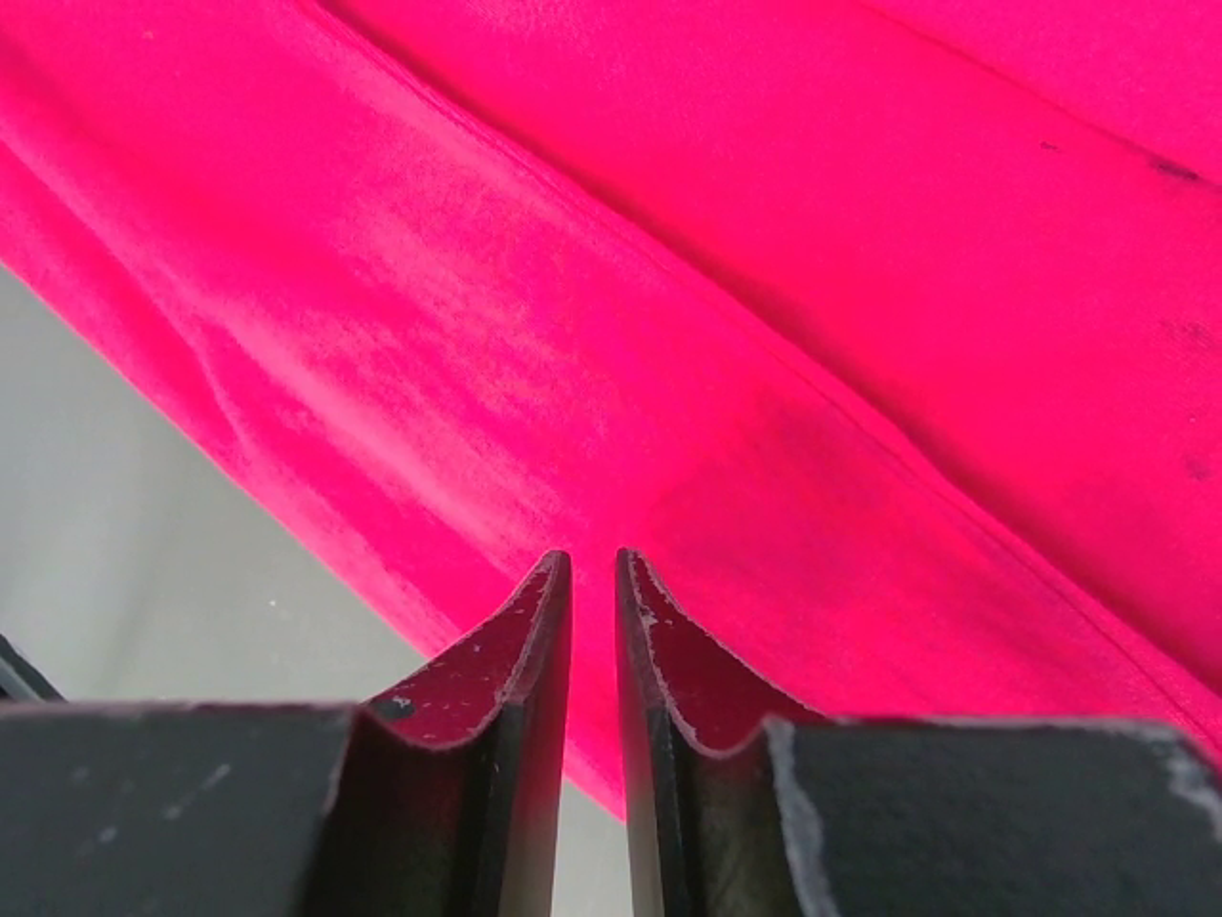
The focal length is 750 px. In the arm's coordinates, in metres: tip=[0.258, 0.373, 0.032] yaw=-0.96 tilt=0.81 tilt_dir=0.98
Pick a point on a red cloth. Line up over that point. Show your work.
Red cloth: pixel (795, 300)
Going straight down, the gripper lands at: (608, 555)
Error right in the picture: about 0.036 m
Error up in the picture: about 0.052 m
Picture right, in the arm's axes = (cos(yaw), sin(yaw)) = (cos(-0.96), sin(-0.96)) = (0.574, -0.819)
Picture up, in the arm's axes = (-sin(yaw), cos(yaw)) = (0.819, 0.574)
Move = error right * picture right + error up * picture up = 0.036 * (0.574, -0.819) + 0.052 * (0.819, 0.574) = (0.063, 0.000) m
New position = tip + move = (0.258, 0.373) + (0.063, 0.000) = (0.321, 0.373) m
Distance to move = sqrt(0.063^2 + 0.000^2) = 0.063 m
Lined up to begin with (within 0.02 m)? 0.063 >= 0.02, so no
